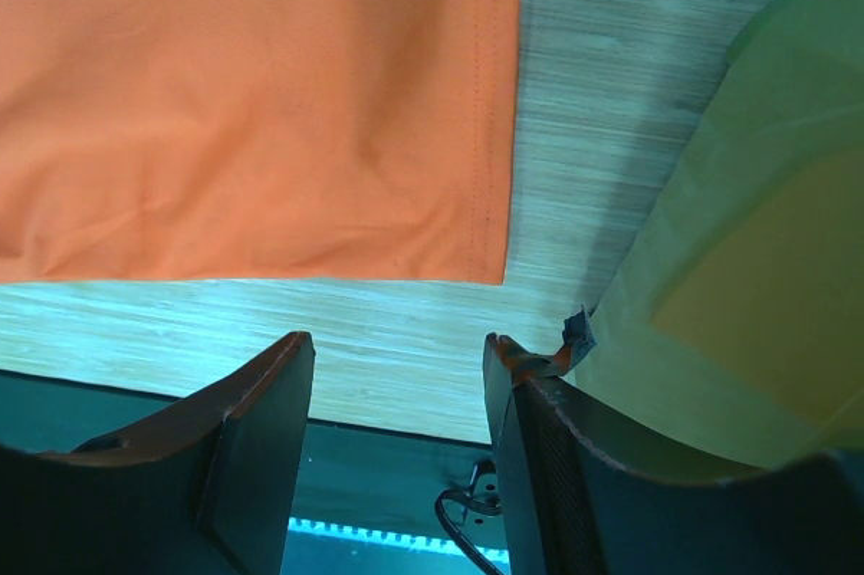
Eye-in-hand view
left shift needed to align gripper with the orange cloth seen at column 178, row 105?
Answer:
Yes
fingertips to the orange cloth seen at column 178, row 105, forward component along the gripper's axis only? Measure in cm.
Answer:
12.9
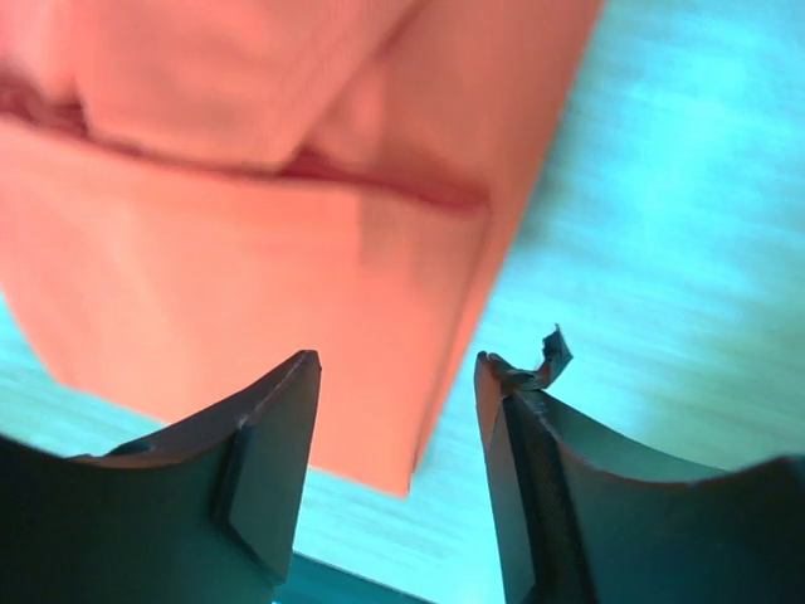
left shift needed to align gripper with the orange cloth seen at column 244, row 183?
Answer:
Yes
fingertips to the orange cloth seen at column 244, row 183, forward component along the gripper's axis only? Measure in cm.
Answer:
4.8
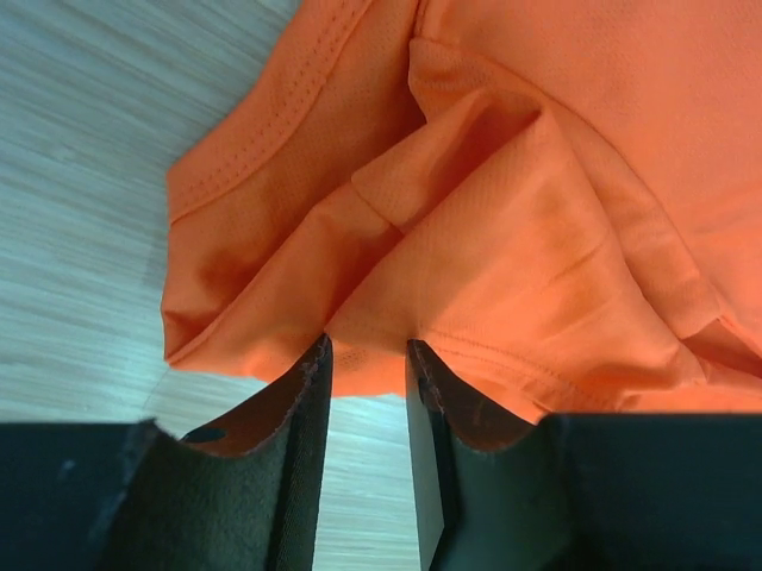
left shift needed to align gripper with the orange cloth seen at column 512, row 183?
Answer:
No
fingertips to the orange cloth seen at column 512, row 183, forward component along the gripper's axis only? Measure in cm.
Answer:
3.1
